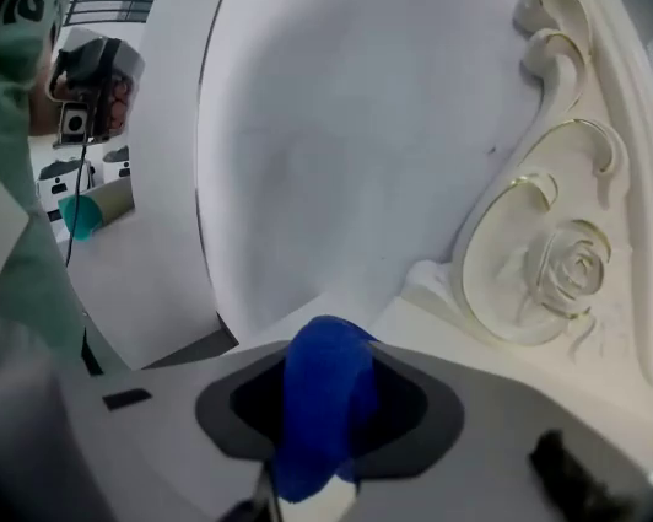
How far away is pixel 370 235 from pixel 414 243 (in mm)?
58

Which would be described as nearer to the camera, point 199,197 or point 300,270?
point 300,270

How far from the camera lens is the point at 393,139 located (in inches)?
6.97

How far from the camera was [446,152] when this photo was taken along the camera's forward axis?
149 millimetres

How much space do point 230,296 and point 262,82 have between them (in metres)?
0.689

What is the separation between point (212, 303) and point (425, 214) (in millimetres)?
1019

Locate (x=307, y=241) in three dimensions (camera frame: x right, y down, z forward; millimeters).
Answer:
(-32, -33, 312)

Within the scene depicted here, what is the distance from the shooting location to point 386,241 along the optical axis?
0.224 metres

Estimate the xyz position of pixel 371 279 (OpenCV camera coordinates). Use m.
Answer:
(0.062, 0.026, 0.255)

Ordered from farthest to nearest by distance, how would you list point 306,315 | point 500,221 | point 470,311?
1. point 306,315
2. point 470,311
3. point 500,221

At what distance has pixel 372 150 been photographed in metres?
0.196

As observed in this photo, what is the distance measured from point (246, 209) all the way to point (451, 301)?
432 millimetres

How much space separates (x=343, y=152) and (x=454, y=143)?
5.30 inches

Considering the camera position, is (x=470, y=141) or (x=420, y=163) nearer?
(x=470, y=141)

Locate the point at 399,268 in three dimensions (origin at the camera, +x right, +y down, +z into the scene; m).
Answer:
(0.091, 0.010, 0.223)

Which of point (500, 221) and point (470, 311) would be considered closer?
point (500, 221)

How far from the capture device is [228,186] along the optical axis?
43.9 cm

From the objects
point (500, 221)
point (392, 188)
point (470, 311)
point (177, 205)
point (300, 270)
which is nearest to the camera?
point (500, 221)

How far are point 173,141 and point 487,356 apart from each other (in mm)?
916

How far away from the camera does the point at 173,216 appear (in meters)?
0.588

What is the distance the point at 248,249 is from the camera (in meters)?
0.459

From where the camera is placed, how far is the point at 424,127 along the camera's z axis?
6.01 inches

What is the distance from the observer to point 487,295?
126mm
